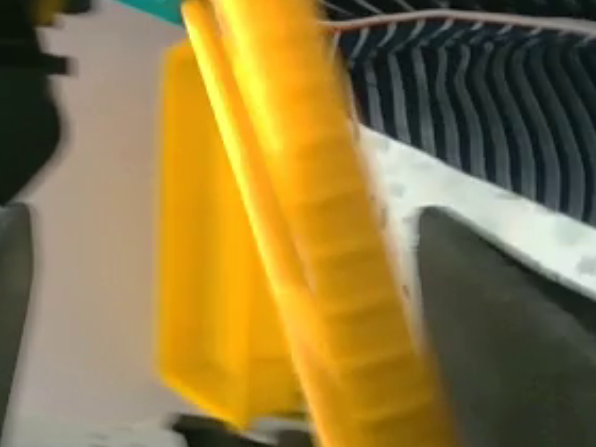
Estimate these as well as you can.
- depth to point (458, 282): 12.4 centimetres
- point (216, 256) camera range: 96.4 centimetres
- lens-to-point (296, 130) distance: 10.1 centimetres
- depth reading for point (133, 18): 99.5 centimetres
- foreground pick, point (494, 360) vs point (116, 258): point (494, 360)
